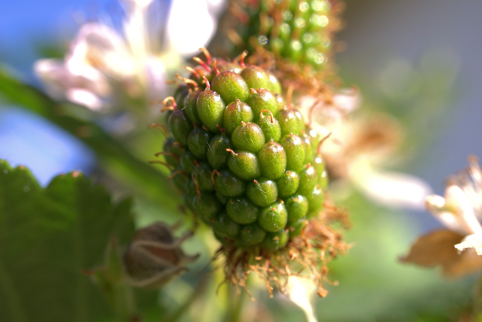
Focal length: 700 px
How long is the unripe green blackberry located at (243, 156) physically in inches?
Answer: 0.7 inches.
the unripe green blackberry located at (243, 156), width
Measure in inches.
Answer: 0.5 inches.
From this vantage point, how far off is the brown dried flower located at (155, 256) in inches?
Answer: 2.5 inches.
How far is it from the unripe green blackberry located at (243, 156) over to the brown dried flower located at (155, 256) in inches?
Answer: 0.5 inches.
